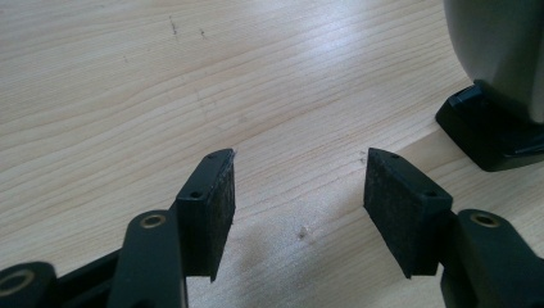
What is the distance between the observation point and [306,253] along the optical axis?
5.17 inches

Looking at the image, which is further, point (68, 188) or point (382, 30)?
point (382, 30)

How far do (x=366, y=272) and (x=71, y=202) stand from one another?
0.522ft

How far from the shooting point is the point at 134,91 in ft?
0.65

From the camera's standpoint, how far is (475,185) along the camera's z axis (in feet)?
0.47

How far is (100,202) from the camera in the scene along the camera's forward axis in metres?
0.15

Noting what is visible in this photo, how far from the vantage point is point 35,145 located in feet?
0.58

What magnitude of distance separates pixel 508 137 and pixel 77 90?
0.892ft

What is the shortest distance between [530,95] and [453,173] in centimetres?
6.5

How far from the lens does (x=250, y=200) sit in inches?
5.81

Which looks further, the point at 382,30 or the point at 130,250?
the point at 382,30

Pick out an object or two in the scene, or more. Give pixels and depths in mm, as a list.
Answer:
- stapler [490, 128]: 144 mm

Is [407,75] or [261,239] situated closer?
[261,239]

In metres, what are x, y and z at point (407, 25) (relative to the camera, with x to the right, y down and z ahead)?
(0.107, -0.102, 0.219)

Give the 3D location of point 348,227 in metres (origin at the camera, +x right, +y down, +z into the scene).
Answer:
(0.037, 0.036, 0.136)

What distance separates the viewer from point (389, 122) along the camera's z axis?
0.17m

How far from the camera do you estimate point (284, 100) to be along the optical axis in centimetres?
18.4

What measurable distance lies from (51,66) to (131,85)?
7.6 centimetres
